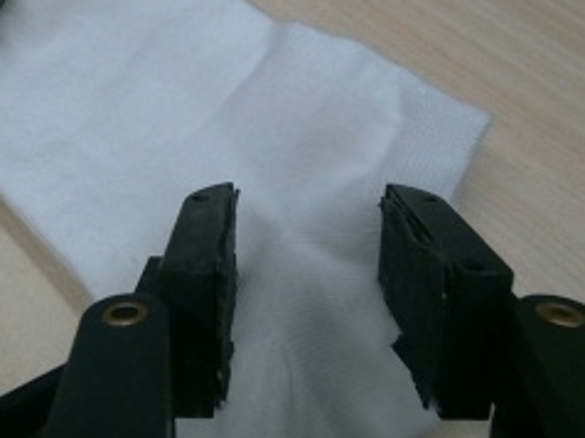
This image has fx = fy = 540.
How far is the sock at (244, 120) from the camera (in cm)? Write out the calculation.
True span ≈ 7.8 cm
Endpoints: (55, 252), (356, 42)
Span in pixels = √((356 − 55)² + (252 − 42)²) = 367 px
Distance = focal length × true span ÷ span in pixels = 540 × 7.8 ÷ 367 = 11.5 cm
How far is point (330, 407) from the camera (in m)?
0.09
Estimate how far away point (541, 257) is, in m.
0.12
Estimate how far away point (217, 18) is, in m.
0.14
